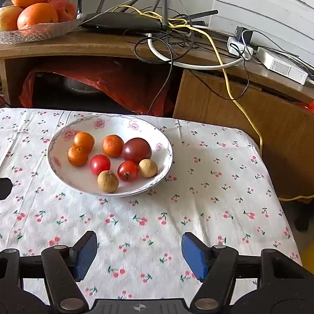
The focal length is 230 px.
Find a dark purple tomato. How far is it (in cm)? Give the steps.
Position in the image: (137, 149)
Edge pixels: (124, 146), (151, 154)
Apparent size = sqrt((151 - 124)**2 + (154 - 146)**2) = 28 px
True size ~ 4.1 cm
Distance = focal length * true size / apparent size = 230 * 4.1 / 28 = 33.7 cm
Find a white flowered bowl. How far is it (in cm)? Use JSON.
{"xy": [161, 148], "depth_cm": 35.1}
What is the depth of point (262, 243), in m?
0.267
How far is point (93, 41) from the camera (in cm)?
37.5
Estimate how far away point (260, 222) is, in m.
0.292
